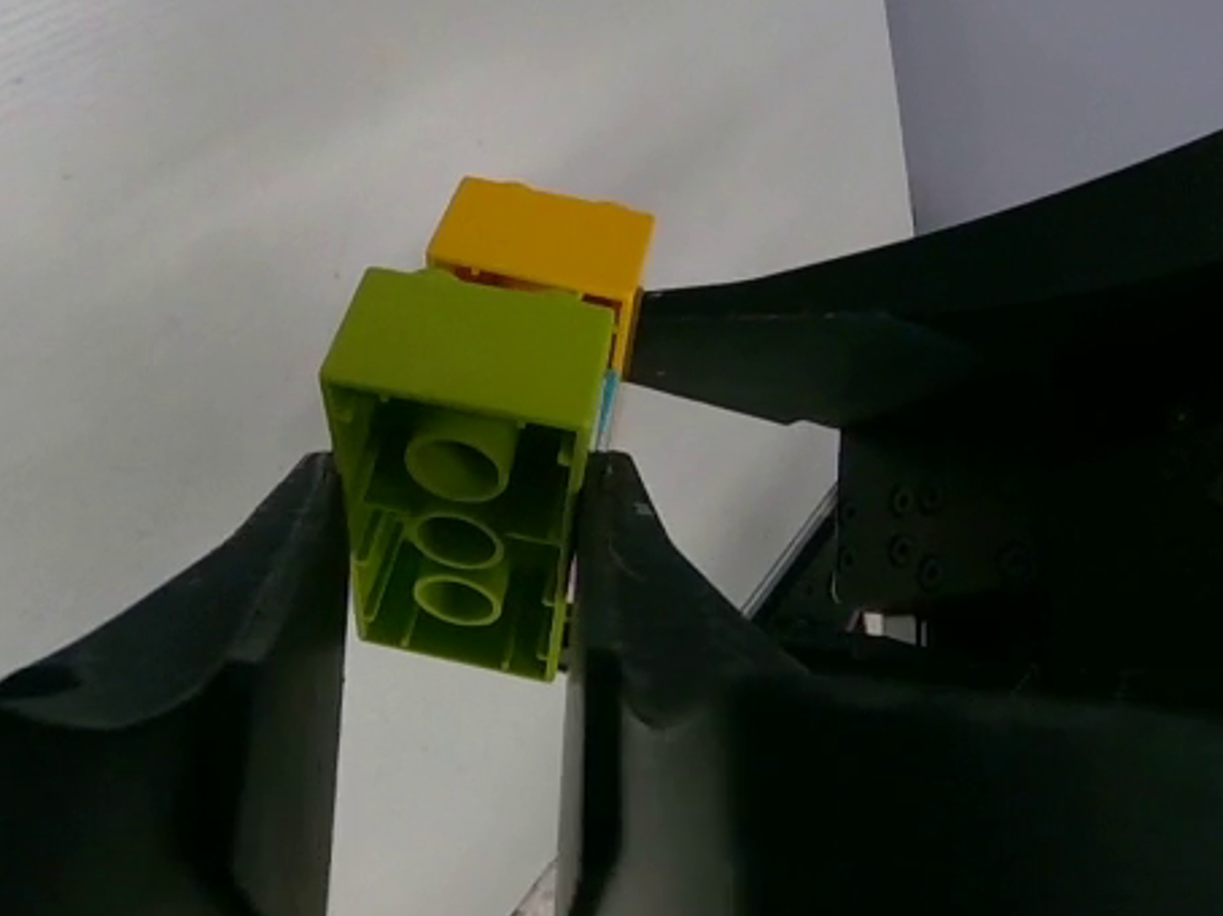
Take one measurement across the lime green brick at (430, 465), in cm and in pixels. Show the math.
Real size: about 3.0 cm
Endpoints: (336, 450), (577, 489)
Size in pixels = sqrt((577 - 336)^2 + (489 - 450)^2) = 244 px
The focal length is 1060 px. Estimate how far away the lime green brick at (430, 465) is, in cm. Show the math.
Depth = focal length * real size / size in pixels = 1060 * 3.0 / 244 = 13.0 cm
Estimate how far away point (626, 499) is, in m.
0.123
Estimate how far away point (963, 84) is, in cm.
61.7
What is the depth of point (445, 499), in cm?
13.7
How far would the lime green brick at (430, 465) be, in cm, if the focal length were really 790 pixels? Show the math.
Depth = focal length * real size / size in pixels = 790 * 3.0 / 244 = 9.7 cm
